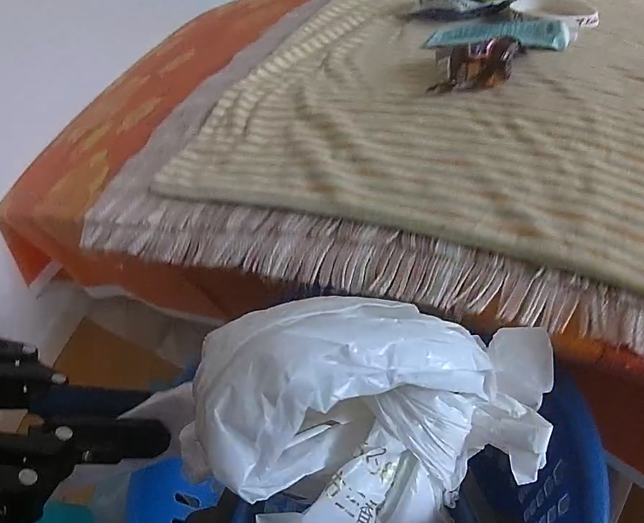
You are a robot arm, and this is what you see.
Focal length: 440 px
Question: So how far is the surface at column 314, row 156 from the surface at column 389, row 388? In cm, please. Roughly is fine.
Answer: 17cm

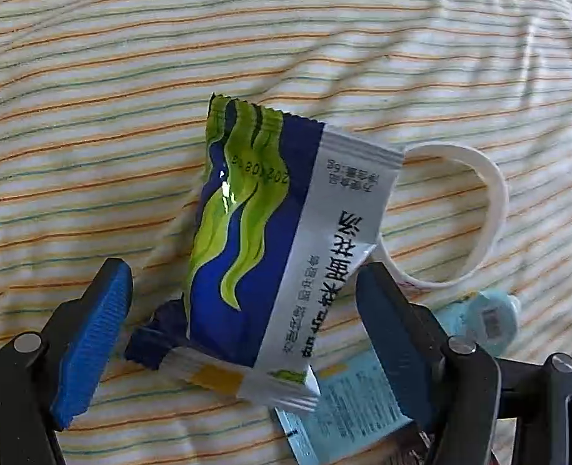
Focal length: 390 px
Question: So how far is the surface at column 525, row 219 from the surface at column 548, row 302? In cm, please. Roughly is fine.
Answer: 5cm

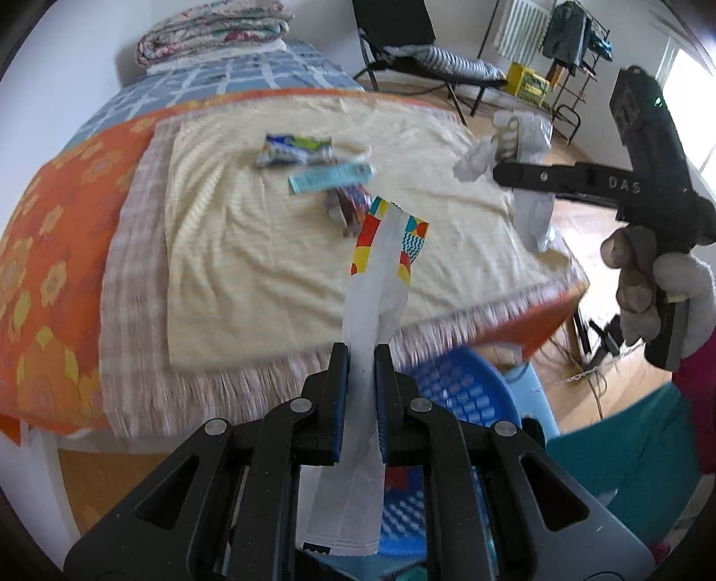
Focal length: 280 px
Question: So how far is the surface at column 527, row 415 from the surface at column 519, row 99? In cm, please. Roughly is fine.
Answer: 219cm

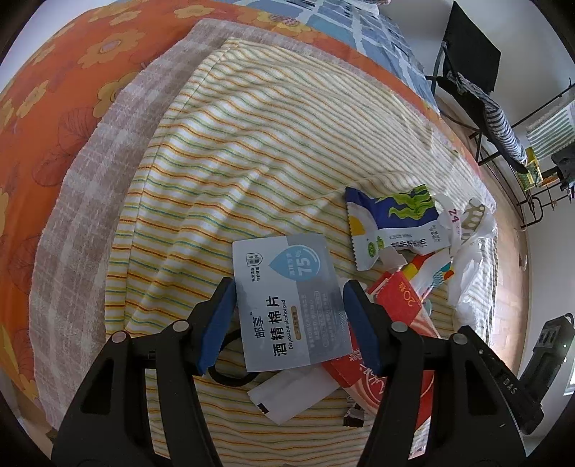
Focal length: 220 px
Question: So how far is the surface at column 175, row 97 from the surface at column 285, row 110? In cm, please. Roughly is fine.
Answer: 10cm

